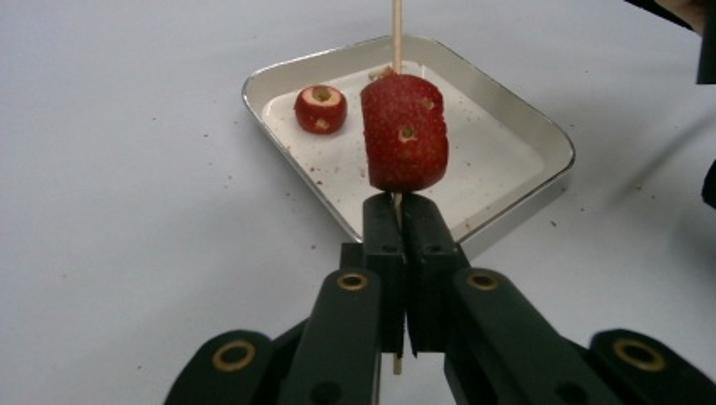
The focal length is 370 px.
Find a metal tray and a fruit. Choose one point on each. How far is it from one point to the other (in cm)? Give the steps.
Metal tray: at (510, 147), depth ~ 22.4 cm
Fruit: at (321, 105), depth ~ 19.6 cm
Gap across the image ~ 11.5 cm
Depth gap = 22.4 - 19.6 = 2.8 cm
Straight-line distance = sqrt(gap across the image**2 + depth gap**2) = sqrt(11.5**2 + 2.8**2) = 11.8 cm
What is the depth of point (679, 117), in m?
0.28
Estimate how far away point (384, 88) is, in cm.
9.0
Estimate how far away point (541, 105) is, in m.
0.26
